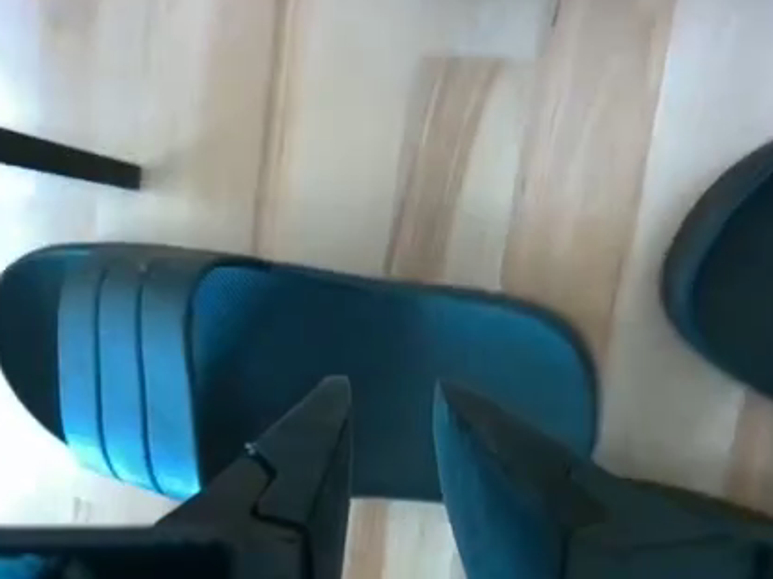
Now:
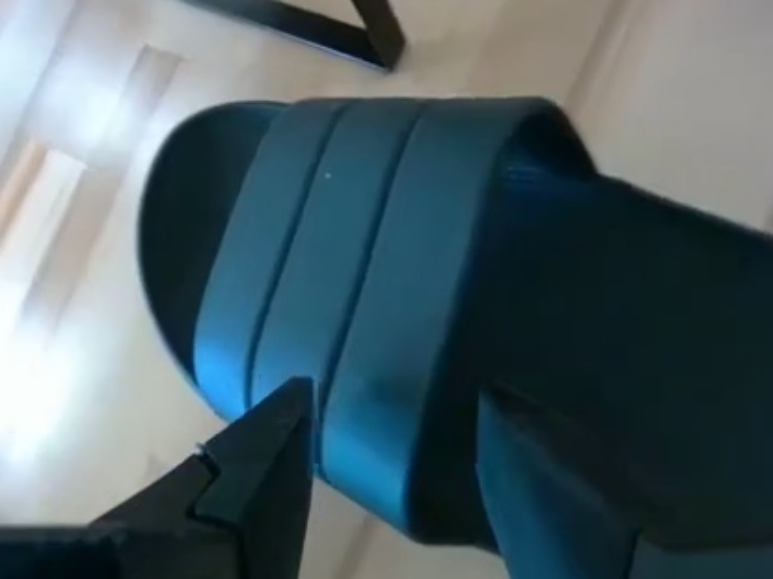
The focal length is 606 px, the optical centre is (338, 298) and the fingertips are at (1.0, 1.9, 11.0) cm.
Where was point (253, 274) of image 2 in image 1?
[86, 401]
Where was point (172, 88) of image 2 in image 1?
out of view
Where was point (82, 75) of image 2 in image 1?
out of view
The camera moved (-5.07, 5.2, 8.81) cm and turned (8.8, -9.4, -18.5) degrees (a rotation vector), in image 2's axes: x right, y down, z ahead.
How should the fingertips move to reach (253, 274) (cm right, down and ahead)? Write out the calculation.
Same point in image 1: (86, 401)
Lens distortion: small
Without the rotation = (86, 401) rotated by (-8.8, 9.4, 18.5) degrees = (156, 421)
Parallax in y = 421 - 274 = 147 px
Pixels from centre = 421 - 298 = 123 px
Depth = (focal length * move down - pixels from centre * move ahead) / parallax = (606 * 5.2 - 123 * 8.81) / 147 = (3151.2 - 1083.63) / 147 = 2067.57 / 147 = 14.1 cm
Right of the camera = (x - centre x) * depth / focal length = (253 - 338) * 14.1 / 606 = -2.0 cm
Down from the camera = (y - centre y) * depth / focal length = (274 - 298) * 14.1 / 606 = -0.6 cm
Offset = (right, down, depth) - fingertips = (-2.0, -0.6, 14.1) - (1.0, 1.9, 11.0) = (-3.0, -2.5, 3.1) cm
Between the fingers? no
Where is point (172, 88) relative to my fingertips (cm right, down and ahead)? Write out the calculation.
Same point in image 1: out of view, so can't triangulate
Depth by eye ≈ 24.3 cm
Right of the camera = (x - centre x) * depth / focal length = (172 - 338) * 24.3 / 606 = -6.7 cm
Down from the camera = (y - centre y) * depth / focal length = (88 - 298) * 24.3 / 606 = -8.4 cm
Offset = (right, down, depth) - fingertips = (-6.7, -8.4, 24.3) - (1.0, 1.9, 11.0) = (-7.7, -10.3, 13.3) cm
Between the fingers? no
